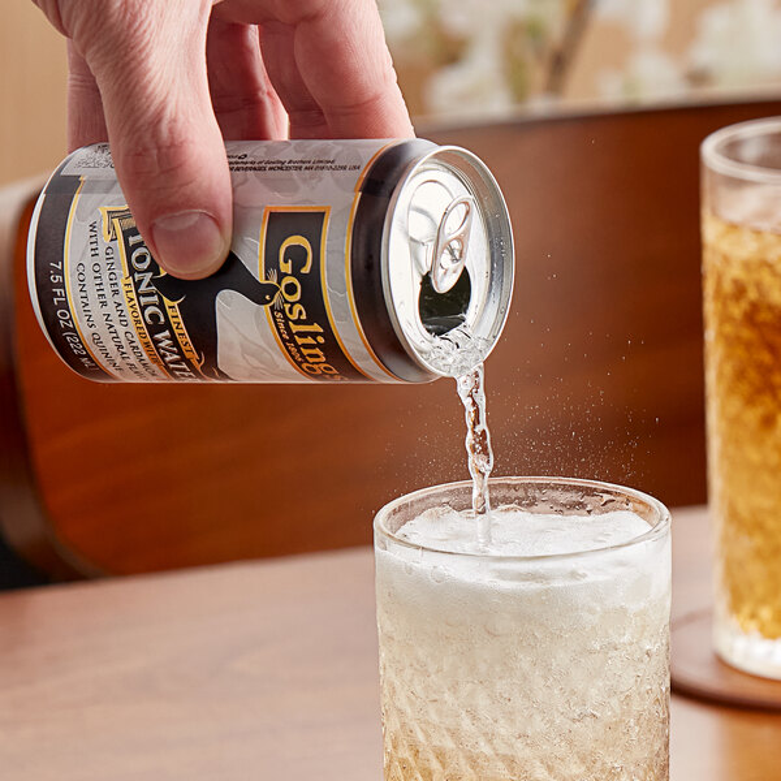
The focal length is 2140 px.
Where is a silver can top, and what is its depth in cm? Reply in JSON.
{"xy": [447, 260], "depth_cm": 50.3}
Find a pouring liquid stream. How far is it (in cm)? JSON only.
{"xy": [478, 447], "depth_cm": 51.3}
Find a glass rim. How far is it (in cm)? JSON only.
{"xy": [534, 480], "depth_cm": 50.5}
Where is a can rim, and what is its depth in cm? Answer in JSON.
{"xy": [504, 241], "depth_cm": 51.8}
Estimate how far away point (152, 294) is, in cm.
50.2
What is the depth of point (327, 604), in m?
0.653
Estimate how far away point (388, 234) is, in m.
0.474
